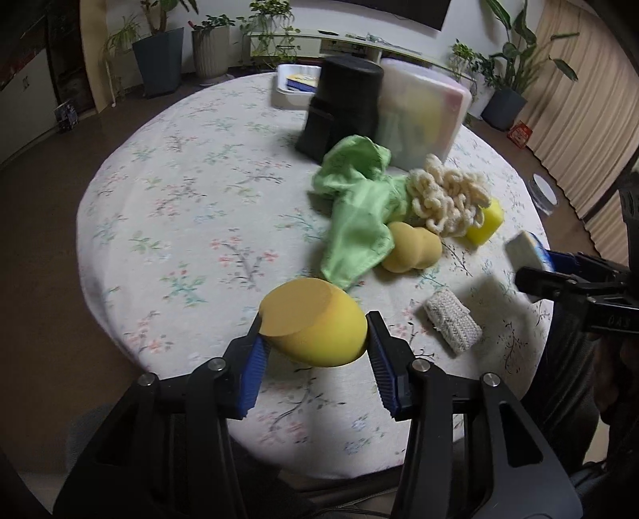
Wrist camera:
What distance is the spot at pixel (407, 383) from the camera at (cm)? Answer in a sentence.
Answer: From the lens, the spot at pixel (407, 383) is about 6.8 cm away.
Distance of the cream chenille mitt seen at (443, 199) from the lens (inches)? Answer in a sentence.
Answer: Relative to the camera, the cream chenille mitt seen at (443, 199) sits at a depth of 7.0 in.
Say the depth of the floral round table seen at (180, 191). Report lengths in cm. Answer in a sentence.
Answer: The distance from the camera to the floral round table seen at (180, 191) is 21.4 cm.
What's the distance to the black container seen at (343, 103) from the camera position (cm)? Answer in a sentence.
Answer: Measured from the camera, the black container seen at (343, 103) is 21.3 cm away.
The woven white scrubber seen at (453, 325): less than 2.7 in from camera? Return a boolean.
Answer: False
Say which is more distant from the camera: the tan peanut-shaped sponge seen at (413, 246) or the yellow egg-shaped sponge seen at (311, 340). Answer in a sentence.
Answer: Between the tan peanut-shaped sponge seen at (413, 246) and the yellow egg-shaped sponge seen at (311, 340), the one lying at greater depth is the tan peanut-shaped sponge.
